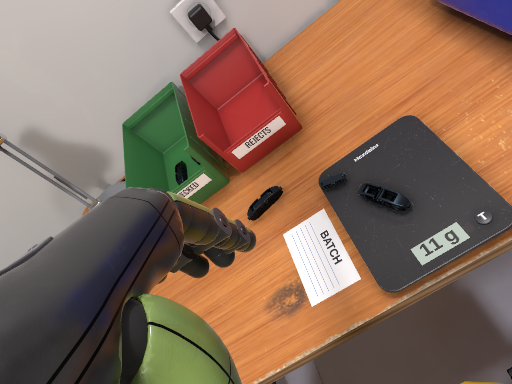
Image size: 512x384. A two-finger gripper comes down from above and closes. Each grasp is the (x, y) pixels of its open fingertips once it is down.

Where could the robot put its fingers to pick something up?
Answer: [[334, 170], [334, 193]]

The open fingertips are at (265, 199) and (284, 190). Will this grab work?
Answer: No

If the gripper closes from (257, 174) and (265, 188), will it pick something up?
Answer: No

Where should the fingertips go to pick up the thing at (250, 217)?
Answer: [[256, 197], [276, 211]]

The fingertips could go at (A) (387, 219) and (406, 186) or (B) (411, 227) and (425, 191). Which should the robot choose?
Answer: A

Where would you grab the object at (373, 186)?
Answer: [[376, 210], [391, 185]]

